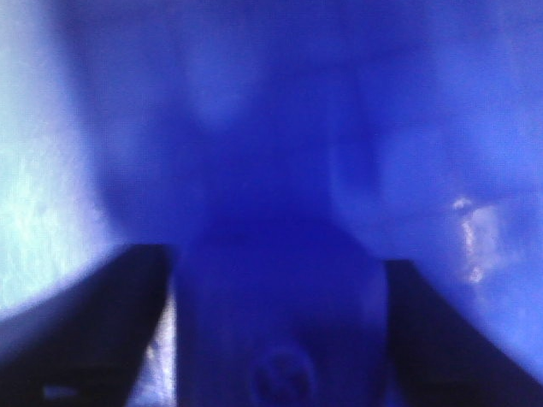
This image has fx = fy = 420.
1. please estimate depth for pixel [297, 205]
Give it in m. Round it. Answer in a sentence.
Measured from the camera, pixel [297, 205] is 0.16 m away.
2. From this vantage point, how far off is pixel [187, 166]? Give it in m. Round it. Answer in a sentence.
Pixel [187, 166] lies at roughly 0.15 m from the camera.
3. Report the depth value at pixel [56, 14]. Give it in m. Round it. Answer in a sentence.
In camera coordinates, pixel [56, 14] has a depth of 0.13 m.
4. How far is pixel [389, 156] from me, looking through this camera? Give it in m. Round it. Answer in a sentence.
The image puts pixel [389, 156] at a depth of 0.16 m.
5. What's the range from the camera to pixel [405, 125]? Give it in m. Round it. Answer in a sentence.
Pixel [405, 125] sits 0.15 m from the camera.
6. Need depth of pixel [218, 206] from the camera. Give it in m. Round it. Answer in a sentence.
Measured from the camera, pixel [218, 206] is 0.15 m away.
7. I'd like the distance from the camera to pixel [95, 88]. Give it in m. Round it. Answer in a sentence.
Measured from the camera, pixel [95, 88] is 0.14 m away.
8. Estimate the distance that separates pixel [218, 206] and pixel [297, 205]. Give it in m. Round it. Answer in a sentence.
Measured in 3D, the distance from pixel [218, 206] to pixel [297, 205] is 0.03 m.
